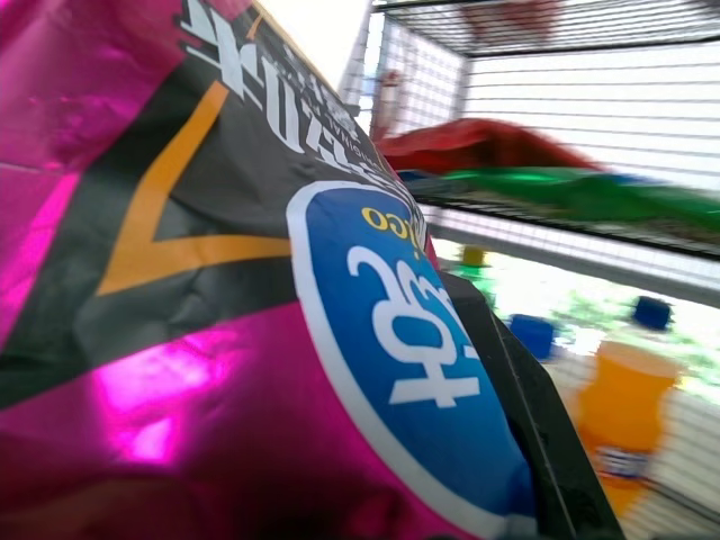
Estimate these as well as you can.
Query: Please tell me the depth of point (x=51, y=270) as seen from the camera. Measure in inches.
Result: 1.6 inches
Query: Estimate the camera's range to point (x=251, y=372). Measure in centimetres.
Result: 4.2 centimetres
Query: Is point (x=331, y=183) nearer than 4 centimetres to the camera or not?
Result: no
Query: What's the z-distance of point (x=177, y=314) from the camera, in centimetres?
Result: 4.3 centimetres
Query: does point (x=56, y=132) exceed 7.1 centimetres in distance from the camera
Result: no
